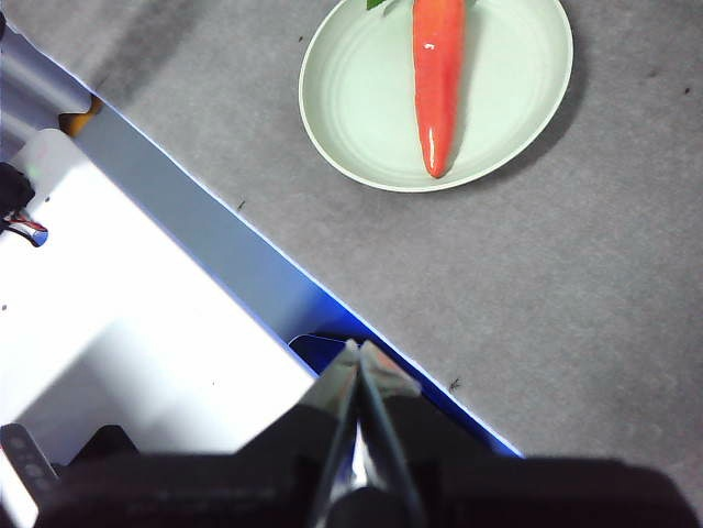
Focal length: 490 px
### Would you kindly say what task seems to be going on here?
It looks like a robot may be moving a carrot to or from a plate.

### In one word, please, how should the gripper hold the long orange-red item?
Gently

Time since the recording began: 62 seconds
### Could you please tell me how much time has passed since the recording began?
62 seconds

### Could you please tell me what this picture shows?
A gripper is seen above a grey surface, with an orange-red carrot on a pale green plate and a blue-edged white area to the left.

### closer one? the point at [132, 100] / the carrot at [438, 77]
the carrot at [438, 77]

